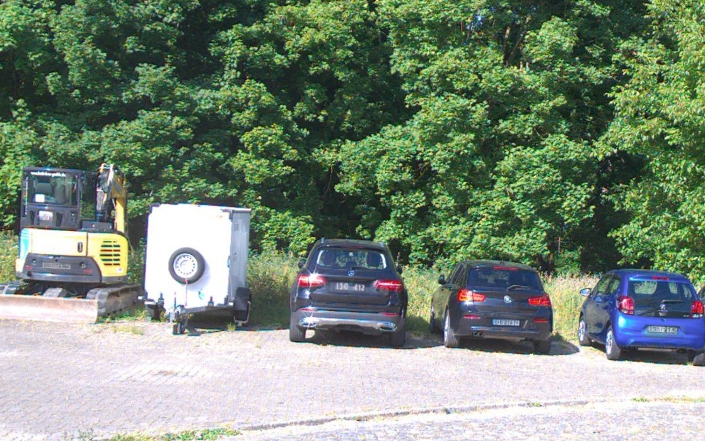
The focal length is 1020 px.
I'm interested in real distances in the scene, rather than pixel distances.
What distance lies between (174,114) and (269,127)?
2639mm

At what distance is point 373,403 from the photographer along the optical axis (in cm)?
1032

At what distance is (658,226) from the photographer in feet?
95.7

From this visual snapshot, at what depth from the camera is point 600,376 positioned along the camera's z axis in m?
13.7

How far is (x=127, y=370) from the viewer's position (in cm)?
1266

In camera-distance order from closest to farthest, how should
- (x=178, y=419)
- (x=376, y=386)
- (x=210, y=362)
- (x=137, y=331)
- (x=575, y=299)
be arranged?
(x=178, y=419)
(x=376, y=386)
(x=210, y=362)
(x=137, y=331)
(x=575, y=299)

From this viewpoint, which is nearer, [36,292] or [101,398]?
[101,398]

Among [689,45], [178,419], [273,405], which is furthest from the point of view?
[689,45]

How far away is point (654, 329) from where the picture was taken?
53.1ft

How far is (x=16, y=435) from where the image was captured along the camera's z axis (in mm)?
8180

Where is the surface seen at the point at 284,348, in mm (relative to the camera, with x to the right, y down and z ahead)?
(-1011, 1811, 15204)

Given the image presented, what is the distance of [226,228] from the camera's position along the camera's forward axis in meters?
17.5

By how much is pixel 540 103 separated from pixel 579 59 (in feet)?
6.48

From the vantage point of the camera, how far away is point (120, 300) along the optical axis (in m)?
19.4

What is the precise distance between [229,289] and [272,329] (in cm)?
107

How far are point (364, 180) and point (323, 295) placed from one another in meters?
15.9

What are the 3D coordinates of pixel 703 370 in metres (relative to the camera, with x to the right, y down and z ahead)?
(5.46, 2.21, 15.38)

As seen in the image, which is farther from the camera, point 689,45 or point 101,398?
point 689,45

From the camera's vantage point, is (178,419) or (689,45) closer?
(178,419)

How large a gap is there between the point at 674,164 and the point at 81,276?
16415 mm

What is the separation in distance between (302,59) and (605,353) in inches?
665

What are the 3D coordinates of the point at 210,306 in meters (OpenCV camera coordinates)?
(-2.38, 1.40, 17.49)

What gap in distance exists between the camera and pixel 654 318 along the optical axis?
1609cm
